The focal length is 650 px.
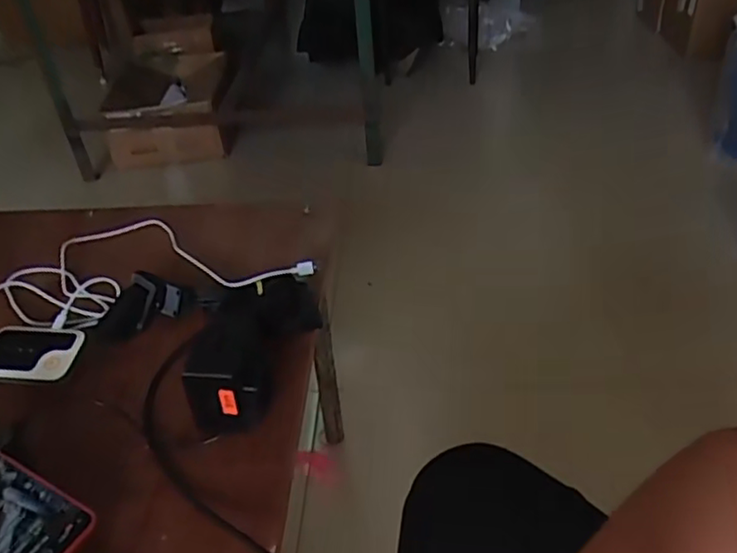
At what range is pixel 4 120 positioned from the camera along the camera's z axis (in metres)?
1.716

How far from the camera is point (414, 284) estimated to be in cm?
121.4

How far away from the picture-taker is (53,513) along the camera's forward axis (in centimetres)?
47.7

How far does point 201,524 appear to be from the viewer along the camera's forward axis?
1.600ft

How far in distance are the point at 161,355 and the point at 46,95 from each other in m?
1.272

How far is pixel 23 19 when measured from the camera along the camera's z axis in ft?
5.056

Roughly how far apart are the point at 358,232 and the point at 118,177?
1113 mm

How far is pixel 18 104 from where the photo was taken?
168.2cm

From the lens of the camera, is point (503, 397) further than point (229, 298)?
Yes

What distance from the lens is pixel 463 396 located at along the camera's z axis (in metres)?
1.329

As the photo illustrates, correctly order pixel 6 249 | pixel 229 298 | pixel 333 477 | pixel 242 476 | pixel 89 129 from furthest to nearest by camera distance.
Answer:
pixel 89 129
pixel 333 477
pixel 6 249
pixel 229 298
pixel 242 476

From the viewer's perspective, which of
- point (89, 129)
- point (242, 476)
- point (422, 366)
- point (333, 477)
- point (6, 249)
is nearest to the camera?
point (242, 476)

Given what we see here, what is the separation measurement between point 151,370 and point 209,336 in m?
0.068

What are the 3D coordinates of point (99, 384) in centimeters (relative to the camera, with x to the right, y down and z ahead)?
(-24.7, 10.0, 61.2)

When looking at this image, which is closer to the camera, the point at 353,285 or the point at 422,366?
the point at 353,285

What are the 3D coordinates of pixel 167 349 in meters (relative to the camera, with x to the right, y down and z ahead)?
(-0.195, 0.071, 0.644)

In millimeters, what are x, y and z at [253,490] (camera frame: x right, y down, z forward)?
(-90, 168, 519)

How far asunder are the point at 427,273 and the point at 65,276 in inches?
25.38

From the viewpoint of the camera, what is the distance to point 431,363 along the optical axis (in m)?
1.307

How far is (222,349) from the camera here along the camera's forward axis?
567 millimetres

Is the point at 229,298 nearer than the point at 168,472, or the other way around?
the point at 168,472

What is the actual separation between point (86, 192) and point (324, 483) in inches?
50.07

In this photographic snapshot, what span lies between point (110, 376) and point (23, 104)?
133.3 cm
